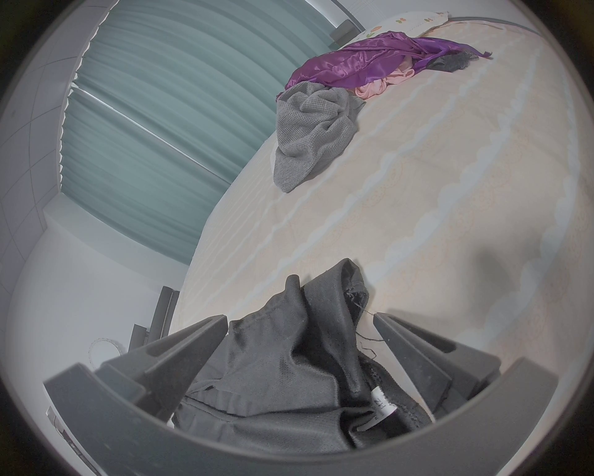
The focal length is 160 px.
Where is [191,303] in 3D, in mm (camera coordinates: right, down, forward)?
(-375, 234, 488)

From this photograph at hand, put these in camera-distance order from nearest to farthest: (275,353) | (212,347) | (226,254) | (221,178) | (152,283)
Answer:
(212,347) < (275,353) < (226,254) < (221,178) < (152,283)

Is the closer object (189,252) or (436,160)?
(436,160)

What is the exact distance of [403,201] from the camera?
0.386 ft

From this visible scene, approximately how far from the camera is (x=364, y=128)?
0.675 ft

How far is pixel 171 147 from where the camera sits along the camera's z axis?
1.126m

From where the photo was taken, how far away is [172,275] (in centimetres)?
197.4

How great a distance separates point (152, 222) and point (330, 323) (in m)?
2.423

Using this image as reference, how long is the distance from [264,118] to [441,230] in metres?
1.496

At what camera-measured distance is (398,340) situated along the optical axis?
0.062 meters

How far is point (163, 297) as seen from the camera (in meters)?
1.732

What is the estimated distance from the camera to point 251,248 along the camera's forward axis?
0.298 metres

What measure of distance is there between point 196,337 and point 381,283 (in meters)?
0.118

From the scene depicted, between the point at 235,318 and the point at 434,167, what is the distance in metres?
0.312

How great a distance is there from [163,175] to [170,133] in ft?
1.472

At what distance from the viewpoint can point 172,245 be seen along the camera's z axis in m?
1.928

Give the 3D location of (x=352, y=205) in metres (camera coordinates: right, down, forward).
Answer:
(0.058, -0.034, 0.159)

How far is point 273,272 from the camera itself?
0.685 ft

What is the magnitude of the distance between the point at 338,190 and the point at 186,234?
223.0 cm

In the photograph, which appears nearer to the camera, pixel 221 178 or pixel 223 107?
pixel 223 107

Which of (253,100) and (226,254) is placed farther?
(253,100)

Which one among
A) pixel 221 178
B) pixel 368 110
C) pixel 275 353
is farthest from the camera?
pixel 221 178

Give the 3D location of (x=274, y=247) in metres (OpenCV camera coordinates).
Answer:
(-0.033, 0.014, 0.236)
